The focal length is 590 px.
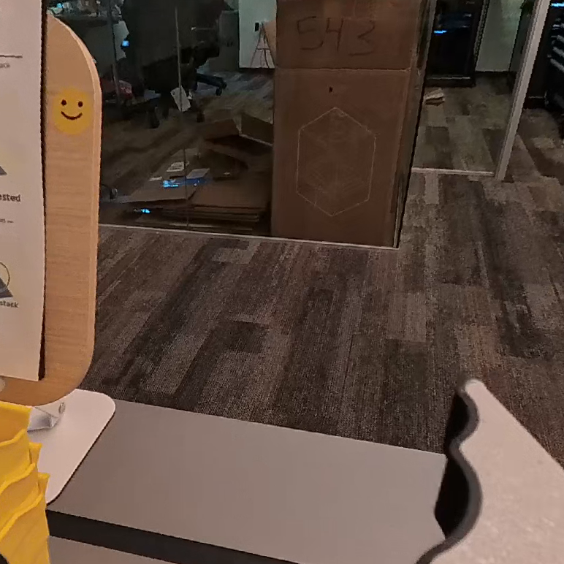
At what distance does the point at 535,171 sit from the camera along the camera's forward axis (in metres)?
4.019

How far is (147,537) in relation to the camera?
42.1 cm

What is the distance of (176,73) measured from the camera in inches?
204.14

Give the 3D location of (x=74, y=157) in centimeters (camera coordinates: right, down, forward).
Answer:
(-12.4, -6.9, 36.1)

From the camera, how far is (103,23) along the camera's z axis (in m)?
5.214

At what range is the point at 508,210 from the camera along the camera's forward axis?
3.354m

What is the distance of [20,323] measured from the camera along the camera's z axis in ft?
1.206

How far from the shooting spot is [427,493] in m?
0.485

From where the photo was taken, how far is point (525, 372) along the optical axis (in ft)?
6.426

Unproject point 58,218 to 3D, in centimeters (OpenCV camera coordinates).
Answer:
(-13.8, -3.5, 36.4)

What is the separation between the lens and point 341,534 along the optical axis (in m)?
0.438
